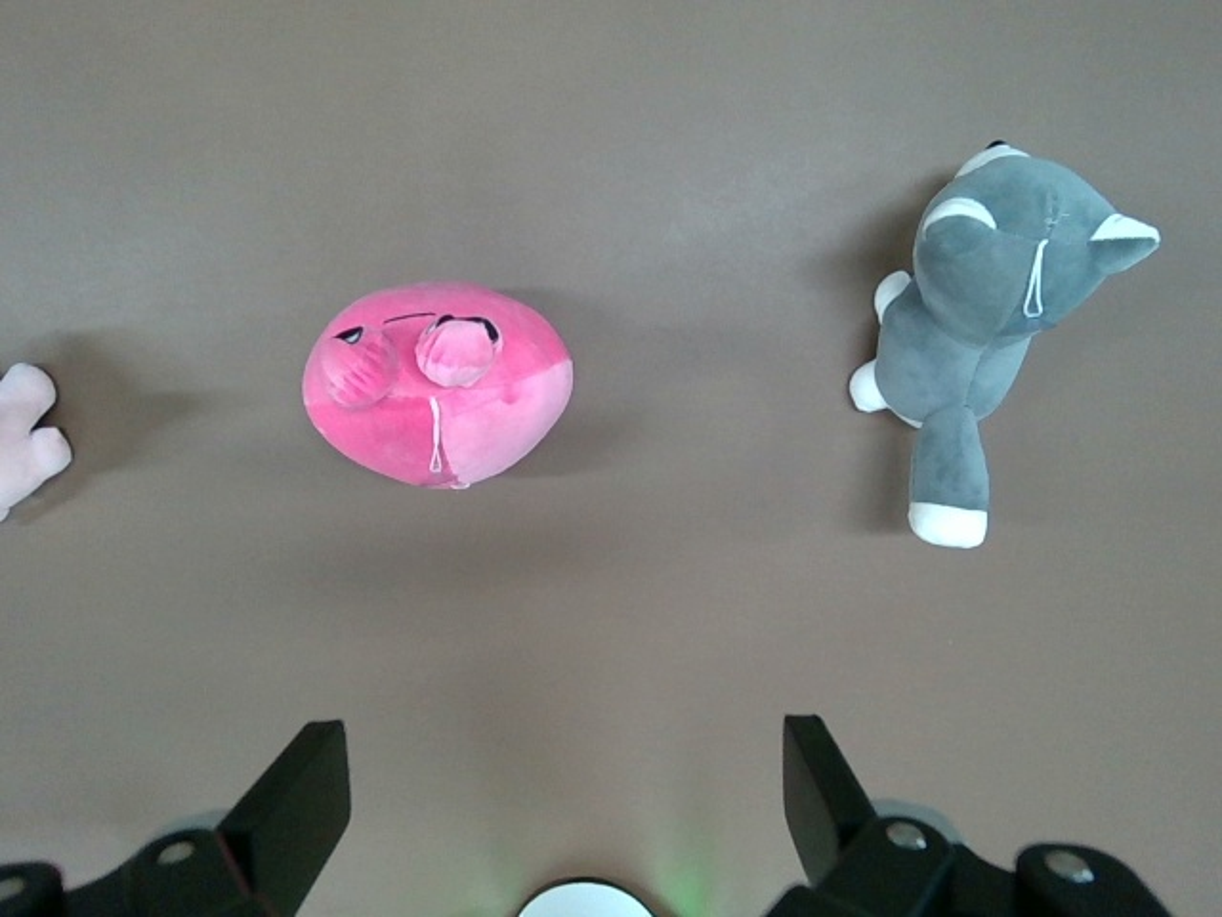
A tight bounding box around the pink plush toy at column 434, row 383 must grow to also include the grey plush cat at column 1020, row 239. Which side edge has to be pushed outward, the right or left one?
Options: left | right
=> right
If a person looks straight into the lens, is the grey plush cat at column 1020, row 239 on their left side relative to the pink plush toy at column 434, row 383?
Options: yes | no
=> yes
